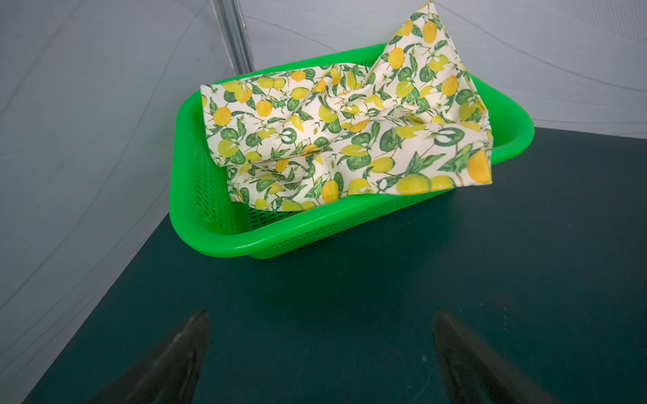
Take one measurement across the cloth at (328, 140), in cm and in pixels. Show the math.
Physical size ≈ 31.5 cm
Endpoints: (227, 178), (474, 87)
Size in the image = sqrt((474 - 227)^2 + (178 - 87)^2) = 263 px
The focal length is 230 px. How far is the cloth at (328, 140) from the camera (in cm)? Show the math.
Depth = focal length * physical size / size in the image = 230 * 31.5 / 263 = 27.5 cm
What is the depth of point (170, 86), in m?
0.34
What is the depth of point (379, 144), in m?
0.20
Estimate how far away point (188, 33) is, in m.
0.35
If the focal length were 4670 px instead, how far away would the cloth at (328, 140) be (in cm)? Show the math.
Depth = focal length * physical size / size in the image = 4670 * 31.5 / 263 = 559.3 cm
